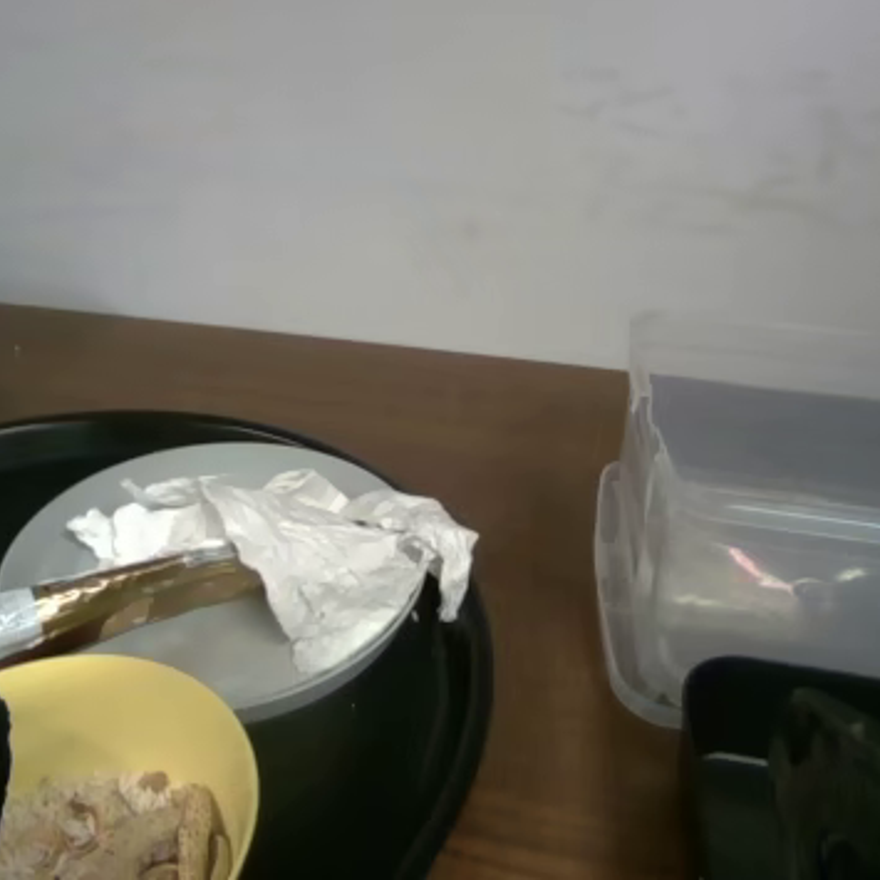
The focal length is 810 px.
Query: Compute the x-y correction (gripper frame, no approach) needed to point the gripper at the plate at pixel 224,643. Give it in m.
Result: In the gripper's frame, pointing the fingers straight at the plate at pixel 224,643 calls for a shift of 0.069m left and 0.150m down.
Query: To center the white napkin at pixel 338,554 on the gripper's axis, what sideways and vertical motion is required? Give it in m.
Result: In the tool frame, pointing the fingers straight at the white napkin at pixel 338,554 calls for a shift of 0.020m left and 0.106m down.
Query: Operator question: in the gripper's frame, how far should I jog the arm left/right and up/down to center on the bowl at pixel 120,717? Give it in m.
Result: In gripper coordinates, pointing the fingers straight at the bowl at pixel 120,717 calls for a shift of 0.086m left and 0.121m down.
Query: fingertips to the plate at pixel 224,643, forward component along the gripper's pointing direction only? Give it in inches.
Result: Roughly 7.8in.
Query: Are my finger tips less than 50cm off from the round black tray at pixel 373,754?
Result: yes
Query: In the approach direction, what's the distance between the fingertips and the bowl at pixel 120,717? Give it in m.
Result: Still 0.125m.
